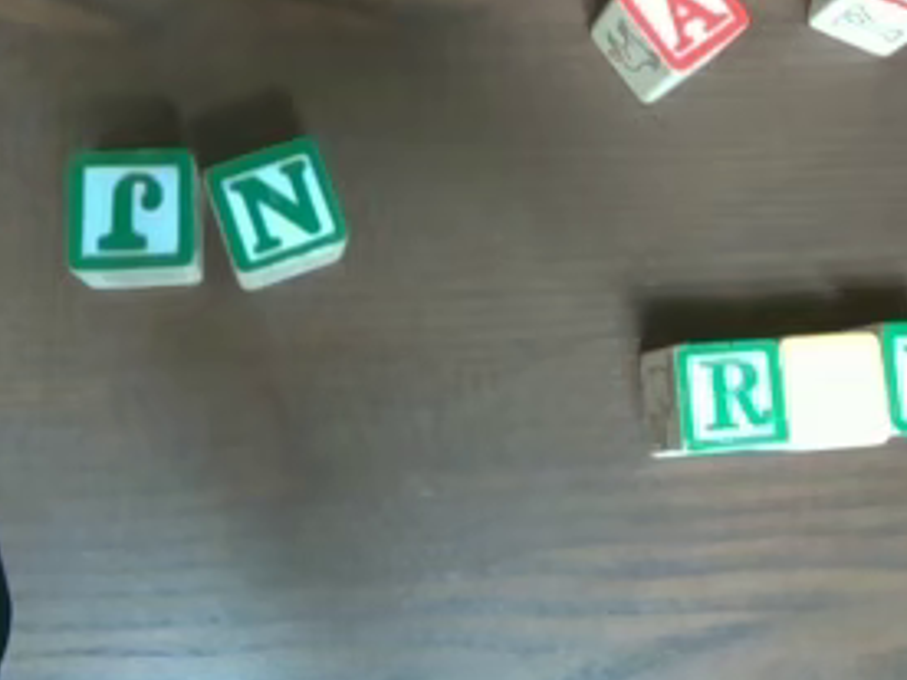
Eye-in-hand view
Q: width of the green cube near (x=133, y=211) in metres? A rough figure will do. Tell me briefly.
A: 0.03 m or so.
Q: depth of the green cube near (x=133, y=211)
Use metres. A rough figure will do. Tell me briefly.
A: 0.26 m from the camera.
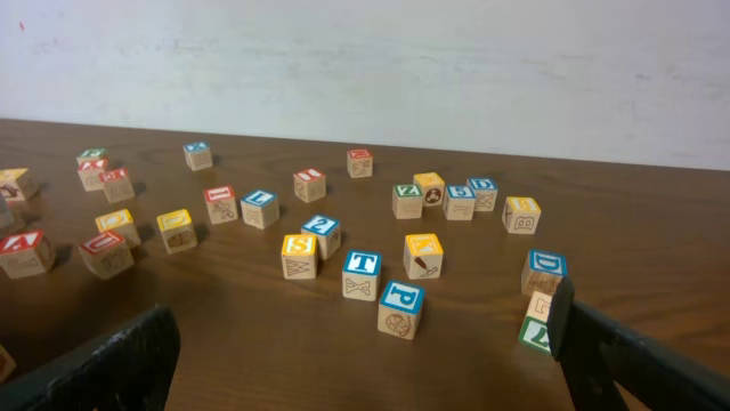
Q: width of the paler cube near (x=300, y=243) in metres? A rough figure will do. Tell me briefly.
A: 0.03 m or so.
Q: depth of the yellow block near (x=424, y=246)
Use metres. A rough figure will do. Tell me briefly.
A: 0.35 m from the camera.
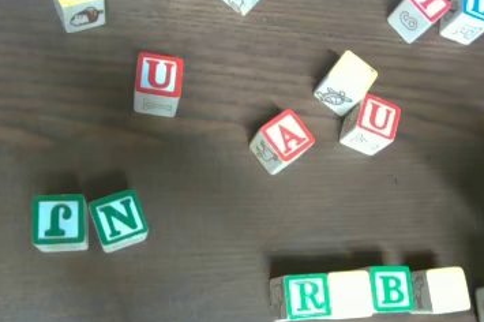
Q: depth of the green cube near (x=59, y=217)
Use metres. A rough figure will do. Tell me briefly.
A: 0.26 m from the camera.
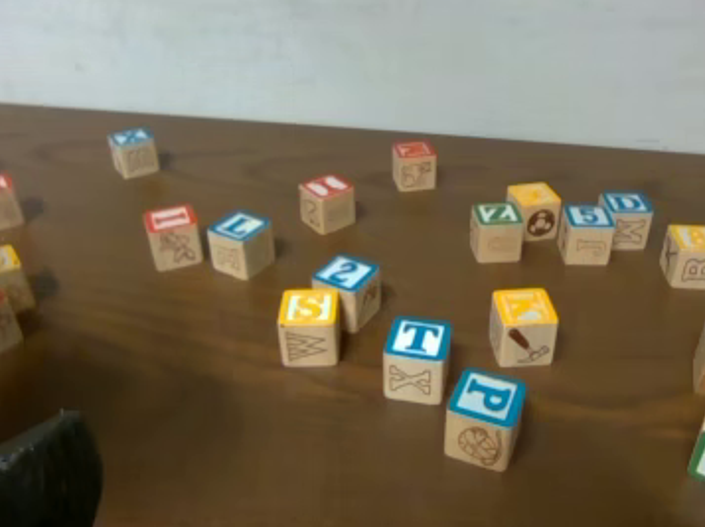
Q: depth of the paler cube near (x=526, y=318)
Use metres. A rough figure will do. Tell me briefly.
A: 0.34 m from the camera.
